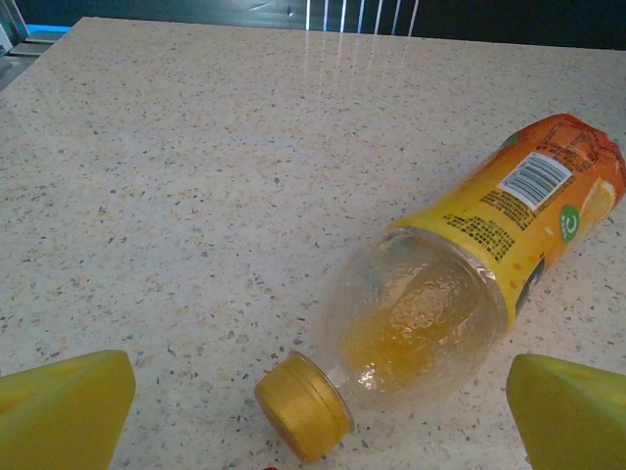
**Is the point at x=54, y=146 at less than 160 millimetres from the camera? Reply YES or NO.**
NO

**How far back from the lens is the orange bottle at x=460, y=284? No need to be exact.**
130 millimetres

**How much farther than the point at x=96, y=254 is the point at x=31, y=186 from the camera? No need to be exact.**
30 millimetres

